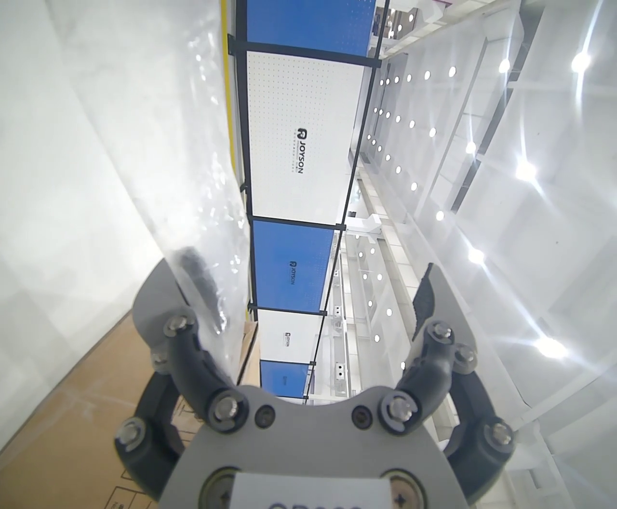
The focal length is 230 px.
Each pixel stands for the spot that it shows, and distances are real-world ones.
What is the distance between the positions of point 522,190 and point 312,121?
26.023 feet

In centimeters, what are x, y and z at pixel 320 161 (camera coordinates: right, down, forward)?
(5.1, -87.4, 216.1)

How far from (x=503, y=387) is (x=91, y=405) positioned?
30.101 feet

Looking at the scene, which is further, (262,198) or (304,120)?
(262,198)

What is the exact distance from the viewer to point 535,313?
239.77 inches

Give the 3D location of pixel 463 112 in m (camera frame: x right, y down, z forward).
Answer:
(5.691, -5.477, 8.488)

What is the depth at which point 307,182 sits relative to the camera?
2.284 meters

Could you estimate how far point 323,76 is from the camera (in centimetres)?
176.4

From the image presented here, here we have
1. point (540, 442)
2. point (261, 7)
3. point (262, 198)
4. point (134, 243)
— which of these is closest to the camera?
point (134, 243)

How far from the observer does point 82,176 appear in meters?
0.200

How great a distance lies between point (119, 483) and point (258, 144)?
2292mm

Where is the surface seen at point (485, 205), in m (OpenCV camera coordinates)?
(6.008, -1.735, 7.916)

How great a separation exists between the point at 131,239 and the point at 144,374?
15.9 cm

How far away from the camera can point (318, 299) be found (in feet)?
10.498

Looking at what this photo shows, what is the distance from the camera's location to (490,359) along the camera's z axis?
6922 mm

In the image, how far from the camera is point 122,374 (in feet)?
0.697

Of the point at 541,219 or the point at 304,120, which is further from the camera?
the point at 541,219

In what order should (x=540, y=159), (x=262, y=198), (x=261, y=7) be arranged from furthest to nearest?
(x=540, y=159)
(x=262, y=198)
(x=261, y=7)

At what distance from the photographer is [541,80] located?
5702 millimetres

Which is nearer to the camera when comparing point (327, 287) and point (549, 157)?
point (327, 287)

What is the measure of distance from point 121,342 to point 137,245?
11.8 centimetres

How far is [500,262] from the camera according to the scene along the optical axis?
728.4 centimetres

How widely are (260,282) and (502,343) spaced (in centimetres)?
791.9
